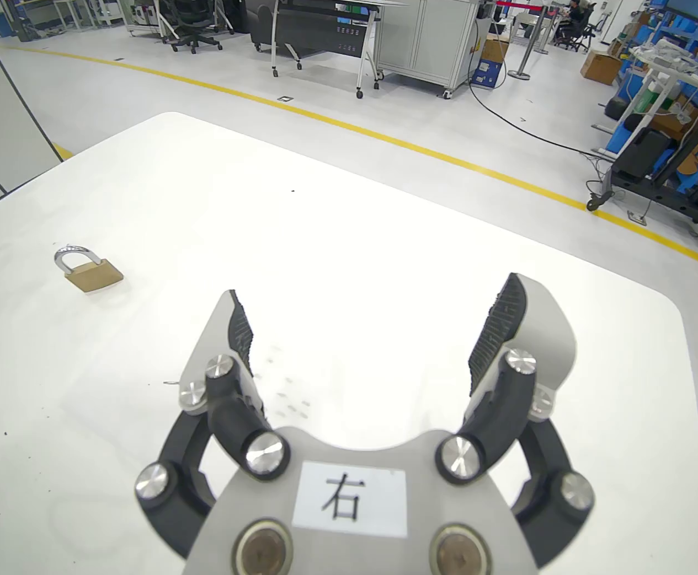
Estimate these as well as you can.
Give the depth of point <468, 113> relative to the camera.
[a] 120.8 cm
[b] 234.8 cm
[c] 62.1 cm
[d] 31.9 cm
b
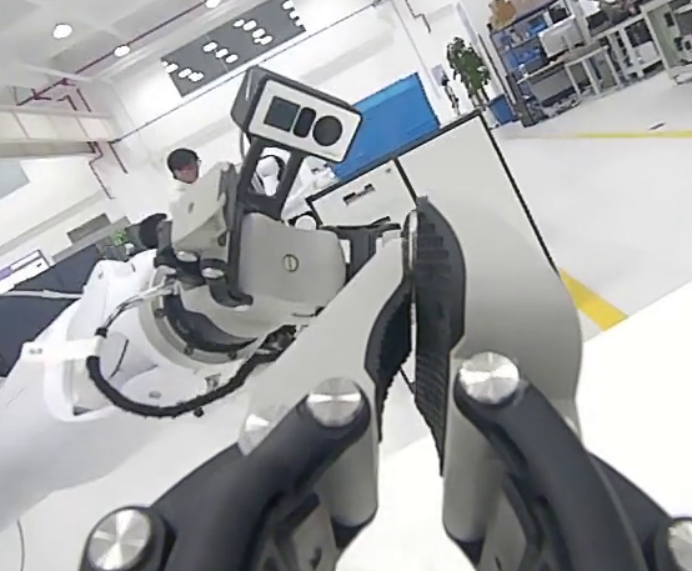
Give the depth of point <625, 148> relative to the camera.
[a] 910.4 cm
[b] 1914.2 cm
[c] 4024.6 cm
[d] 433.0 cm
d
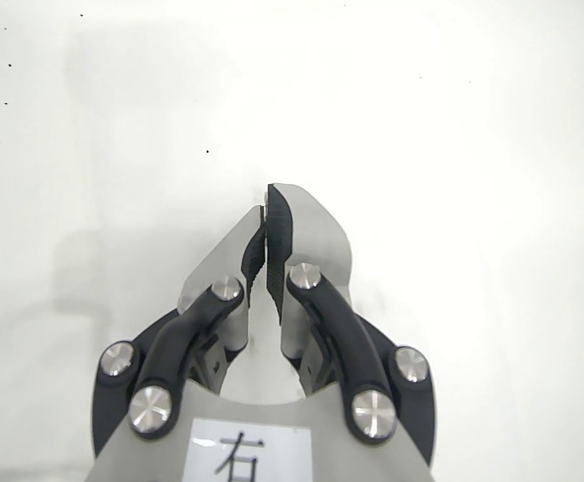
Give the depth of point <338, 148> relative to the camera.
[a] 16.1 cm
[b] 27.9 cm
a
